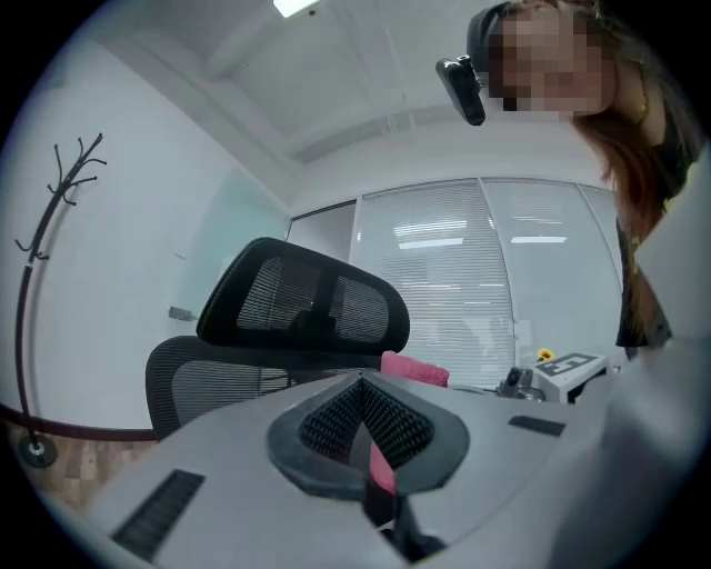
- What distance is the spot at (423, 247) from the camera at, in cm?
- 115.7 cm from the camera.
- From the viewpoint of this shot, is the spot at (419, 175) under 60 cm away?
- no
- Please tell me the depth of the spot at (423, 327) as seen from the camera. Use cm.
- It's roughly 99.9 cm from the lens.
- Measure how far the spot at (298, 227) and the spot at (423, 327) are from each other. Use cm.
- 170.3 cm
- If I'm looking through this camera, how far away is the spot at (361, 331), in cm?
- Roughly 32.7 cm from the viewpoint.
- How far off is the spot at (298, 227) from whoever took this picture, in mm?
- Estimated at 1854 mm.
